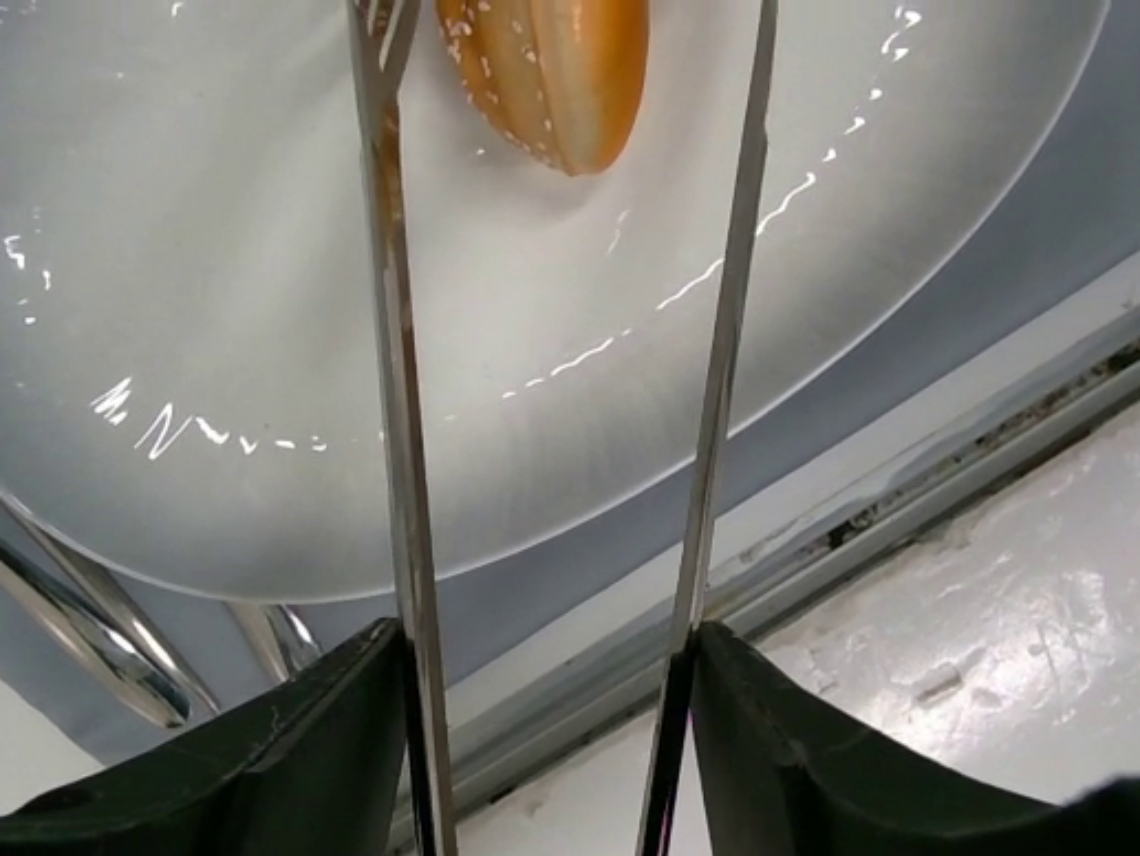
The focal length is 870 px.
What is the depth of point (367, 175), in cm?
22.6
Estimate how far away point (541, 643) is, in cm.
28.7
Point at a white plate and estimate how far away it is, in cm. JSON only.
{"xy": [120, 252], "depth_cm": 21.8}
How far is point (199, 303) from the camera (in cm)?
22.7
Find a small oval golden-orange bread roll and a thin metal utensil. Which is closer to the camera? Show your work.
Small oval golden-orange bread roll: pixel (552, 67), depth ≈ 18.6 cm
Thin metal utensil: pixel (384, 31), depth ≈ 21.3 cm
Compare the depths: 18.6 < 21.3
Closer to the camera: small oval golden-orange bread roll
